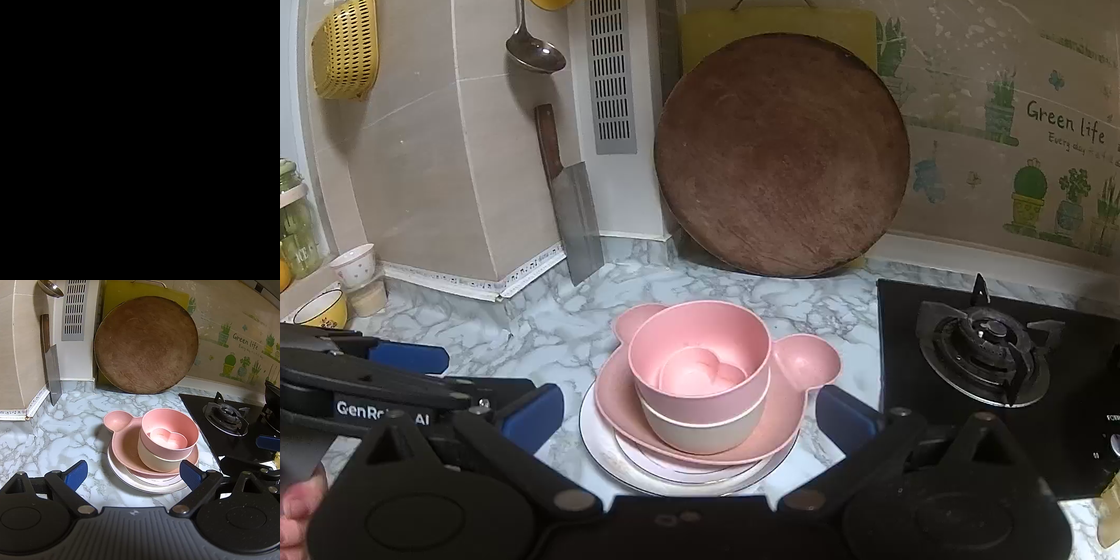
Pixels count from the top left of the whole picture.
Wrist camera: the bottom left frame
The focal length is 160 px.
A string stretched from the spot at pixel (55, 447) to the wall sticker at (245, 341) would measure 96 centimetres.
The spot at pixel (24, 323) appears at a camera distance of 25 centimetres.
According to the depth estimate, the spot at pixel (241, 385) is 81 centimetres from the camera.
